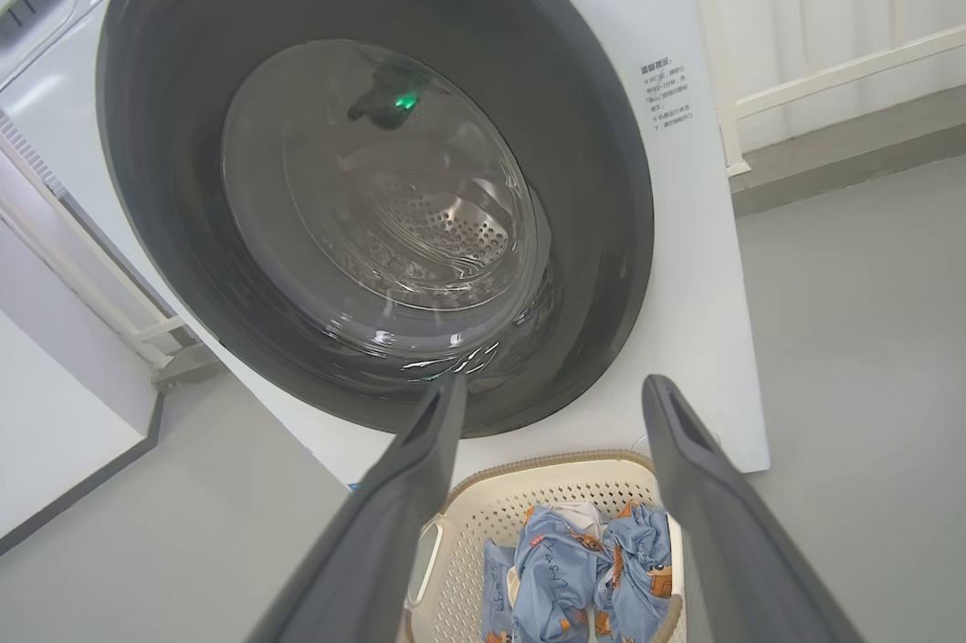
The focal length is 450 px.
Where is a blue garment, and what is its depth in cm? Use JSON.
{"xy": [562, 559], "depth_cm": 49.2}
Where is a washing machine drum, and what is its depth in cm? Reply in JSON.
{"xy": [372, 140], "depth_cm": 40.0}
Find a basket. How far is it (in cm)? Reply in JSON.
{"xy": [603, 477], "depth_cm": 55.0}
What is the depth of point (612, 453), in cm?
52.6
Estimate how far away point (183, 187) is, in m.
0.390
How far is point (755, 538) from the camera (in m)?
0.066
